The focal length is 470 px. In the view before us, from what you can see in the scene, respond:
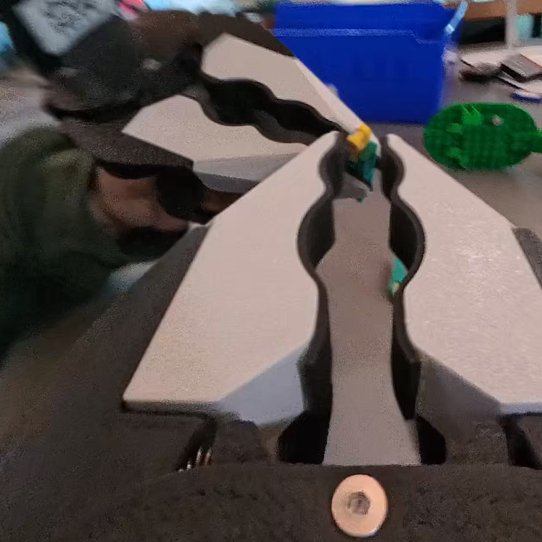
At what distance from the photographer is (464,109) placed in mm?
346

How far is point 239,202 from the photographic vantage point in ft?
0.35

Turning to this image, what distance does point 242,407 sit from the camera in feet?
0.23

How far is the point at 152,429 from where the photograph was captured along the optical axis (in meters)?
0.07

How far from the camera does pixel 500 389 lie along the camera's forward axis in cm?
6.5

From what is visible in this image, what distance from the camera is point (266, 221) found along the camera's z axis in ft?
0.33

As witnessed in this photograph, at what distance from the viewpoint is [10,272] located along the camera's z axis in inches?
11.74

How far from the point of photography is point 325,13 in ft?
2.09

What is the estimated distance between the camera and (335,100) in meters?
0.17
